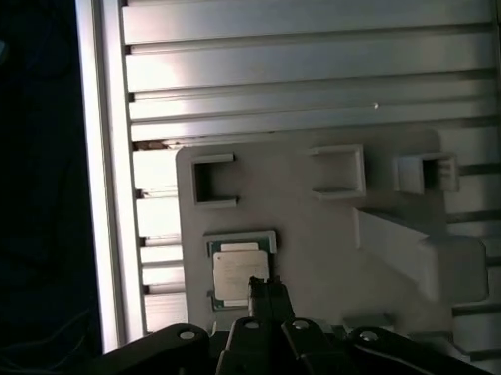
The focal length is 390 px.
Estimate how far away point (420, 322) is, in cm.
32.4
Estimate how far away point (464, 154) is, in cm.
32.8
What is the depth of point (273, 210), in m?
0.320
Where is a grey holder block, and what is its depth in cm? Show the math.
Location: (421, 173)
Edge pixels: (395, 176), (456, 170)
Size in pixels = sqrt((456 - 395)^2 + (176 - 170)^2) = 61 px
Actual size: about 4.6 cm
Depth = focal length * actual size / size in pixels = 390 * 4.6 / 61 = 29.4 cm
